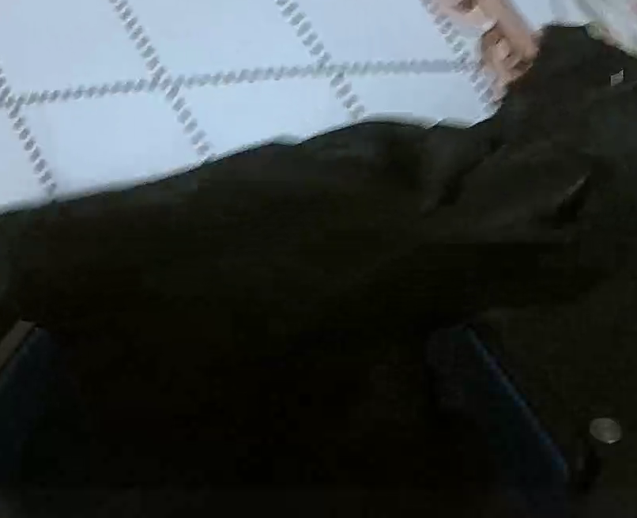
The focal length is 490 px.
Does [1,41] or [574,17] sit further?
[574,17]

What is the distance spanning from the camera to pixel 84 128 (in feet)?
0.596

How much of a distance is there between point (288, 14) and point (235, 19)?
2.4cm

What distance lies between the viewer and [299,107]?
7.91 inches

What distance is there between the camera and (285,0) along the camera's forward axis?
0.196 metres

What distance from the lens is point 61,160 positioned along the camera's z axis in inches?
7.12

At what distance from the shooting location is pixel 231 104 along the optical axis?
0.638ft

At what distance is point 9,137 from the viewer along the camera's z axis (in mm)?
174

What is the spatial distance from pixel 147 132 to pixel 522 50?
0.194 metres

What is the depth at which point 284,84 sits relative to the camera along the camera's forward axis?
0.199 meters

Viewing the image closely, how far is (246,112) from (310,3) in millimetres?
60

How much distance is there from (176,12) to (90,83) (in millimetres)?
50

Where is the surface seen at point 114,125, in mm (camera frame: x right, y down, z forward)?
(-85, -55, 185)

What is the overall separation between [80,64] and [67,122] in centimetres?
2.6

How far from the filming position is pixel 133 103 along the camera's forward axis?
0.185m

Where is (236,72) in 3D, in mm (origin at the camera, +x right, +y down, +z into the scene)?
(-34, -79, 194)

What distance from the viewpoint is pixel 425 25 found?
0.211 m

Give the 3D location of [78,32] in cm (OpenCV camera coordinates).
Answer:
(-10.4, -9.8, 17.6)

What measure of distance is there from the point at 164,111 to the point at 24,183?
7.0 centimetres
